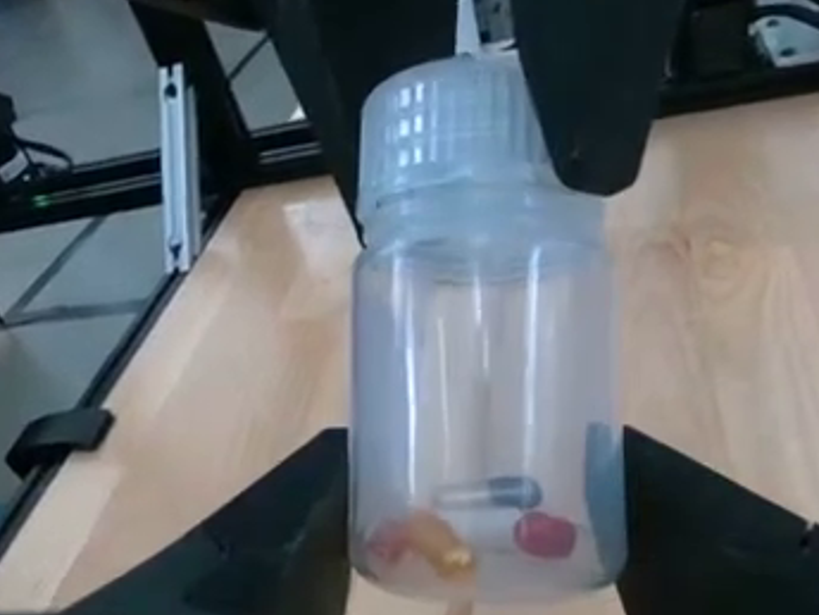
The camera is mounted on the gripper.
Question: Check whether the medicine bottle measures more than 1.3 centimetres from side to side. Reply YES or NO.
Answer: YES

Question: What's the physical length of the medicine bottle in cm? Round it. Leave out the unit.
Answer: 6

